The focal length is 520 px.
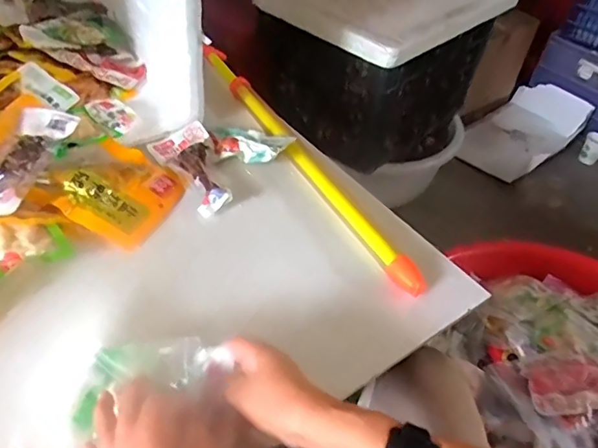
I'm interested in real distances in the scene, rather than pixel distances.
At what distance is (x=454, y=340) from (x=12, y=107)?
74.3 centimetres

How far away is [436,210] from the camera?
1358 millimetres

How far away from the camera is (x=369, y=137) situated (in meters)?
1.163

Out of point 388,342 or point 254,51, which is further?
point 254,51

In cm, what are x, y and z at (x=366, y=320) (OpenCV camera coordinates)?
(7.0, 10.0, 53.1)

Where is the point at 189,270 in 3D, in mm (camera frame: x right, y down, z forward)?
(-120, 51, 562)

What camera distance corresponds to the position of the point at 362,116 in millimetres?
1118

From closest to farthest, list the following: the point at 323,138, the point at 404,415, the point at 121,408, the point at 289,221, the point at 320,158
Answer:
1. the point at 121,408
2. the point at 404,415
3. the point at 289,221
4. the point at 320,158
5. the point at 323,138

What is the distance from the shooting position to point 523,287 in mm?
980

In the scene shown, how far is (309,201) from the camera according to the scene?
2.152ft

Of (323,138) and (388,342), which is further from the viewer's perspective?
(323,138)

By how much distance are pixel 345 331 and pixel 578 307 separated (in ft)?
2.136

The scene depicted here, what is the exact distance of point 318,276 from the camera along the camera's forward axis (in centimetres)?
57.6

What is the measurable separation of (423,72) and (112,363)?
2.836 ft

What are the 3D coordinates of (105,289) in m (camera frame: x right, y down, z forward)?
(-0.197, 0.066, 0.523)

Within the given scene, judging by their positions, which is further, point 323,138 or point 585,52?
point 585,52

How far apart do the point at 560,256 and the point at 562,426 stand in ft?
1.281

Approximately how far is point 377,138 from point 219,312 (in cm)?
73.6

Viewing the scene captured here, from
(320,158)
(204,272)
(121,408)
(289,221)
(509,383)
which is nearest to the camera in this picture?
(121,408)

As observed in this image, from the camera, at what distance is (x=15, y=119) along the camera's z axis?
631 millimetres

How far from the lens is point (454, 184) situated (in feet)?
4.501

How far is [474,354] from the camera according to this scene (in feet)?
2.771

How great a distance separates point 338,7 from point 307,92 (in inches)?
9.41
